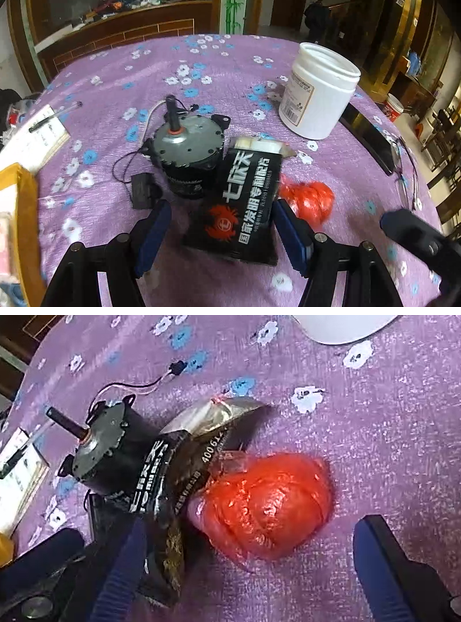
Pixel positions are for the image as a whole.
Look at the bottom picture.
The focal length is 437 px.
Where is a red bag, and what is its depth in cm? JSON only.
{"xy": [269, 503], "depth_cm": 17.3}
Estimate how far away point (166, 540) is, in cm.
19.6
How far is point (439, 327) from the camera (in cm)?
19.8
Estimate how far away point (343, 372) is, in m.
0.226
